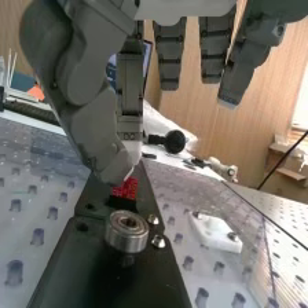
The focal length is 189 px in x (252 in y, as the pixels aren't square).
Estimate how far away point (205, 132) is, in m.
2.792
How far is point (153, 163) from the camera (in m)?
0.375
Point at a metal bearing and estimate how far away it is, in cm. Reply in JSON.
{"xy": [127, 230], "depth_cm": 9.7}
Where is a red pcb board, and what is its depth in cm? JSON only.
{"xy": [127, 187], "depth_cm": 15.5}
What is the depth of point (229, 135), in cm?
290.0
